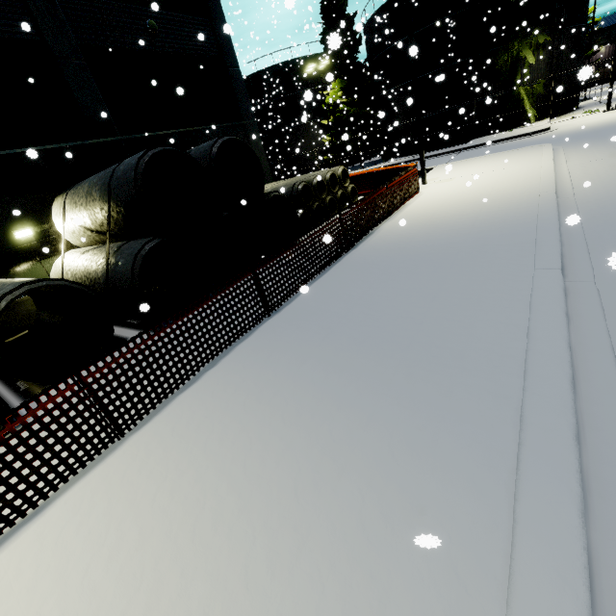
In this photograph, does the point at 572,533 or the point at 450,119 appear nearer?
the point at 572,533

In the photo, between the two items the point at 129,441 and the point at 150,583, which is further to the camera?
the point at 129,441

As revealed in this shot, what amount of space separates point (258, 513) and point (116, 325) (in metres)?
7.55

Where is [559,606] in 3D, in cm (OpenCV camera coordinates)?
(136, 162, 167)

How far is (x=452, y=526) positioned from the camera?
2.14 metres

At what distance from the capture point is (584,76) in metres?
4.80

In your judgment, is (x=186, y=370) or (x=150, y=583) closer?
(x=150, y=583)

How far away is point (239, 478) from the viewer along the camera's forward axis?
2.93 m

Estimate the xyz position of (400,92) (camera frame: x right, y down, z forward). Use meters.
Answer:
(8.65, -20.03, 28.67)

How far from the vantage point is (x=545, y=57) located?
79.0 ft

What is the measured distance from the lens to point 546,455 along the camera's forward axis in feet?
7.71

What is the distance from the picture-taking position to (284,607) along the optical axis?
6.50 ft

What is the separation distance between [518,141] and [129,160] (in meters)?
23.4

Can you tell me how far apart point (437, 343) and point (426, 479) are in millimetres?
1863

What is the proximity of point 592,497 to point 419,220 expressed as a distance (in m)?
7.96

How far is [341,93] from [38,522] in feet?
125

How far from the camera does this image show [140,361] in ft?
13.1

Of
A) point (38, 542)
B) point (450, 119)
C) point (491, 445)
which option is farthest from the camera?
point (450, 119)

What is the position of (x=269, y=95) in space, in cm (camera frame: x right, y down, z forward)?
(-436, -2433, 3531)

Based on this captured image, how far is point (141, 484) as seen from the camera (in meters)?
3.16

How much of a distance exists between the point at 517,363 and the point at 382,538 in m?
2.28

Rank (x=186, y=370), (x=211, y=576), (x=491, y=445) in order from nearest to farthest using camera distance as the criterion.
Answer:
(x=211, y=576)
(x=491, y=445)
(x=186, y=370)

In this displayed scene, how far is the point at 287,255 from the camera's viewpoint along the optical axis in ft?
20.4
